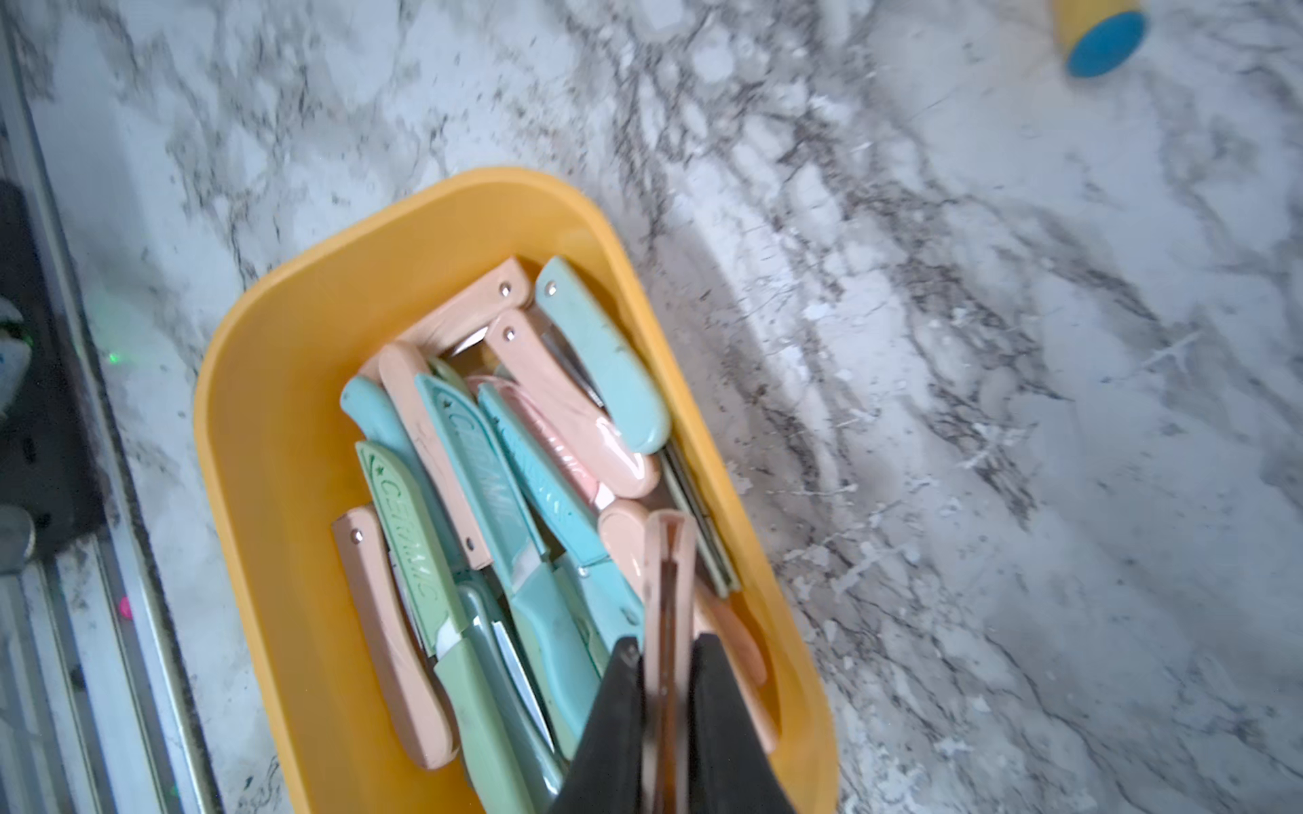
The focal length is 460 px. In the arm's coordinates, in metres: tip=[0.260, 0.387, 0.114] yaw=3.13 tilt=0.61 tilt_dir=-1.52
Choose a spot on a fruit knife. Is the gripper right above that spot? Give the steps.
Fruit knife: at (669, 564)
Spot straight below the gripper: (657, 664)
Offset right in the picture ≈ 0.003 m
Offset up in the picture ≈ 0.022 m
Picture right, in the arm's axes = (cos(yaw), sin(yaw)) = (cos(3.13), sin(3.13)) = (-1.000, 0.012)
Picture up, in the arm's axes = (-sin(yaw), cos(yaw)) = (-0.012, -1.000)
Move = offset right · picture right + offset up · picture up = 0.003 · (-1.000, 0.012) + 0.022 · (-0.012, -1.000) = (-0.003, -0.022) m
Goal = tip + move = (0.260, 0.387) + (-0.003, -0.022) = (0.257, 0.365) m
Length of the move = √((-0.003)² + (-0.022)²) = 0.022 m
Lined up (within 0.02 m)? 0.022 ≥ 0.02, so no
